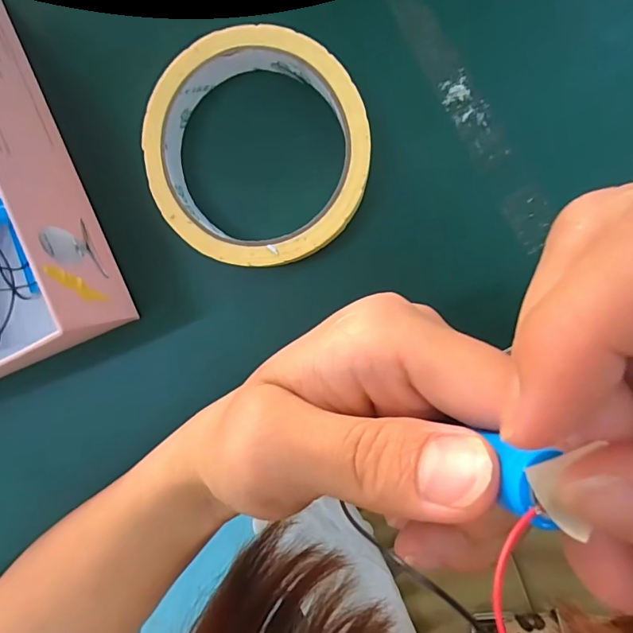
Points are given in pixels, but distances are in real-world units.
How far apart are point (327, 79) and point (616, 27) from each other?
0.155 meters

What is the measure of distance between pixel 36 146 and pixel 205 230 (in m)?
0.076

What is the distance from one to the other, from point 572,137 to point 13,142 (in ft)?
0.878

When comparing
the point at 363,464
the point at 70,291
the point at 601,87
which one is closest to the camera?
the point at 363,464

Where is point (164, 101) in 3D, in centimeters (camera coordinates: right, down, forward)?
(-6.3, -8.8, 19.2)

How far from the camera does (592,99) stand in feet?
0.794

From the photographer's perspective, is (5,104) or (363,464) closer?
(363,464)

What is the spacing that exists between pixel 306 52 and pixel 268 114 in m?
0.032

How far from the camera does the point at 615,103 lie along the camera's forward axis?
0.779 ft

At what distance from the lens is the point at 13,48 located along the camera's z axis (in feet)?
0.669

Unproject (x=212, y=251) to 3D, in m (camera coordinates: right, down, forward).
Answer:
(-0.044, -0.027, 0.198)

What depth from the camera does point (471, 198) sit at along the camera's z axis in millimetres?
203

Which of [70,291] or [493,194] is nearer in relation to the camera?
[70,291]

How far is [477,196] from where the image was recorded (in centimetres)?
20.2

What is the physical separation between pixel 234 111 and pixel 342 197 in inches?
2.59

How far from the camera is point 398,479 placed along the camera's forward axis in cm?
9.2

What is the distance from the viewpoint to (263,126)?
0.207 m

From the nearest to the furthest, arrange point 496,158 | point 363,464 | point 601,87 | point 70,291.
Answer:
point 363,464, point 70,291, point 496,158, point 601,87

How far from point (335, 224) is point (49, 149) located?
128 mm

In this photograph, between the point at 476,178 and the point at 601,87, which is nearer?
the point at 476,178

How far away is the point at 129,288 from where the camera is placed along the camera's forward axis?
0.722 feet

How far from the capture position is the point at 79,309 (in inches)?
6.94

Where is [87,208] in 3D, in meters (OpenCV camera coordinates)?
(-0.104, -0.049, 0.212)
